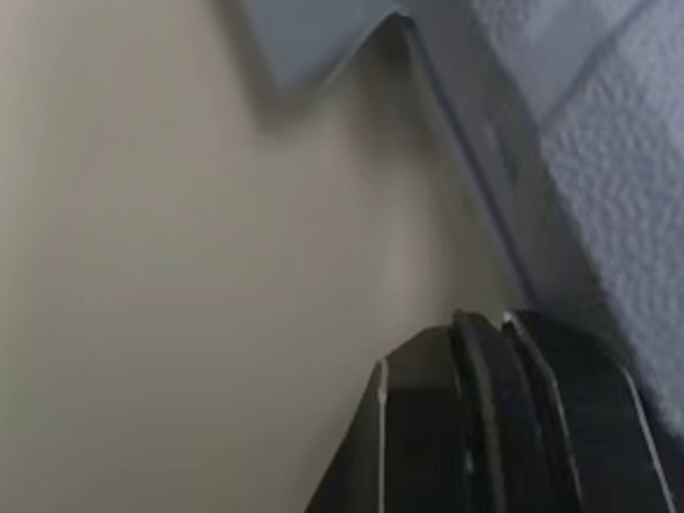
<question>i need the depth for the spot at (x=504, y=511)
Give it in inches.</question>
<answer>2.5 in</answer>
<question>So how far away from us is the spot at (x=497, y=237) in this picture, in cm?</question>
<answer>9.5 cm</answer>
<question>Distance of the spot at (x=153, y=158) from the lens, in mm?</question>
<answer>118 mm</answer>
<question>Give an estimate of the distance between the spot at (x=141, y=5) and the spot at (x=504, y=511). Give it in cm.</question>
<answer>8.8 cm</answer>
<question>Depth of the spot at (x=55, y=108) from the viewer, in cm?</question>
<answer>12.2 cm</answer>
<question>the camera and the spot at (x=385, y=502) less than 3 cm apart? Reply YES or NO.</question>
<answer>NO</answer>
